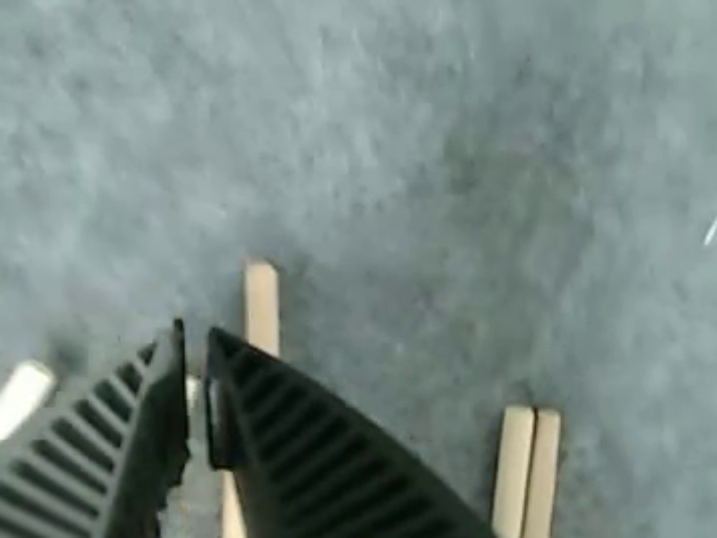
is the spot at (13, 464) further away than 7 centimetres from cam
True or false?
true
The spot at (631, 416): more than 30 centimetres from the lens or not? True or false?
false
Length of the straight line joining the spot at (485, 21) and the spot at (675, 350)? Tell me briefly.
Roughly 8 centimetres in a straight line.
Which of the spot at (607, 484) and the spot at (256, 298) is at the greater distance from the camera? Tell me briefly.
The spot at (607, 484) is the farther one.
